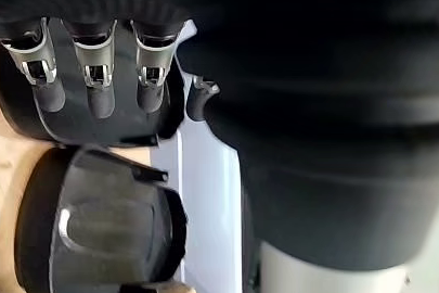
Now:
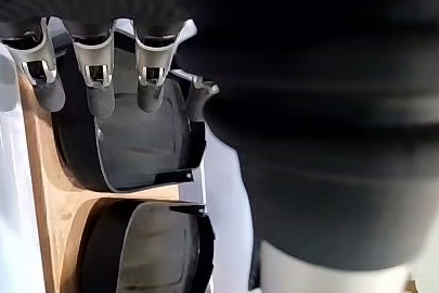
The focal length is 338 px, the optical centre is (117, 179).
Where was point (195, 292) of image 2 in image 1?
[163, 274]
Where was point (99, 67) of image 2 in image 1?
on the gripper
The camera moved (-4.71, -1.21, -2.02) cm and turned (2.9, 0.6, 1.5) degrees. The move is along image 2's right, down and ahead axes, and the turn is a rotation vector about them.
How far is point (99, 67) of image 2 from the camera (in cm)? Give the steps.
Same point in image 1: it moves with the camera, so can't triangulate
Depth ≈ 15.5 cm
